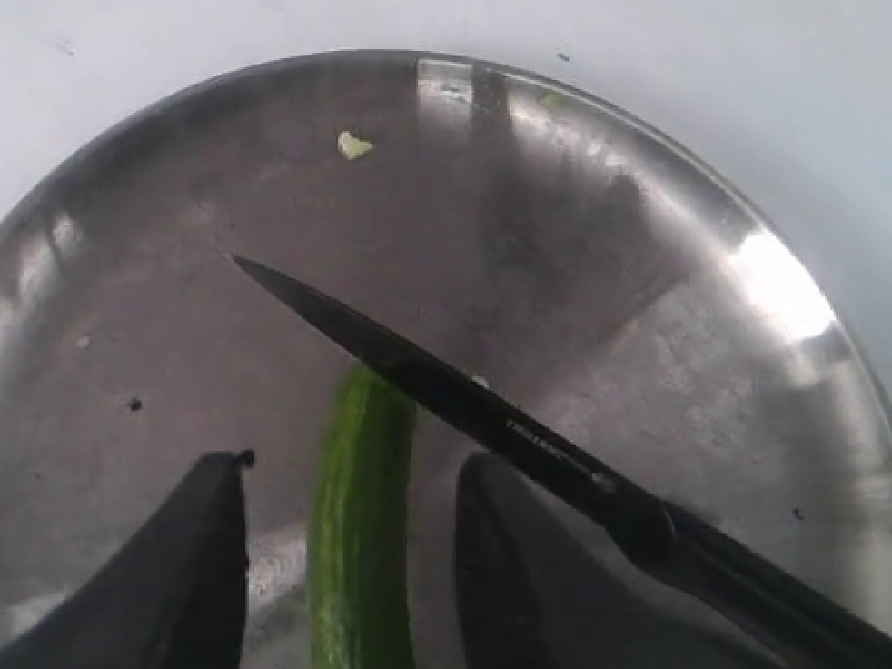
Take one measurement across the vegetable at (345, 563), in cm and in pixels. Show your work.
Actual size ~ 2.3 cm
Opposite edges: (307, 565), (405, 560)
Apparent size = sqrt((405 - 307)**2 + (565 - 560)**2) = 98 px
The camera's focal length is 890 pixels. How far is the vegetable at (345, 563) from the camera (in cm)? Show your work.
Distance = focal length * actual size / apparent size = 890 * 2.3 / 98 = 20.9 cm
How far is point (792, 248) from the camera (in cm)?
28.1
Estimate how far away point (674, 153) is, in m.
0.278
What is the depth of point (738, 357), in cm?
25.9
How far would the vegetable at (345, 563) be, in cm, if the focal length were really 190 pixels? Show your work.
Distance = focal length * actual size / apparent size = 190 * 2.3 / 98 = 4.5 cm
